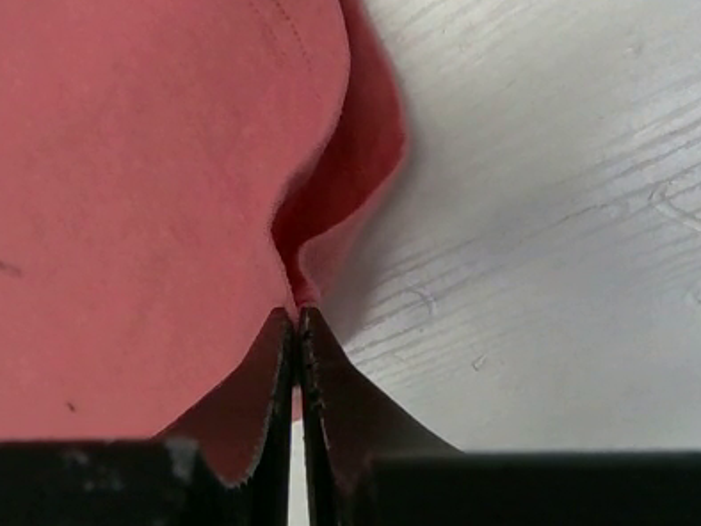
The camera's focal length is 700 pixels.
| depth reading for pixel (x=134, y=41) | 18.6 centimetres |
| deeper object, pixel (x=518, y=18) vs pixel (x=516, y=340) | pixel (x=516, y=340) |
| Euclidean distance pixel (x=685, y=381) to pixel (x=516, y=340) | 4.1 centimetres |
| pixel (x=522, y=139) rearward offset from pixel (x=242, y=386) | 6.8 centimetres |
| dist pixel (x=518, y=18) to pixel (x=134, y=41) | 10.1 centimetres |
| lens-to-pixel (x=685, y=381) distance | 17.7 centimetres |
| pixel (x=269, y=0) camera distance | 17.1 centimetres |
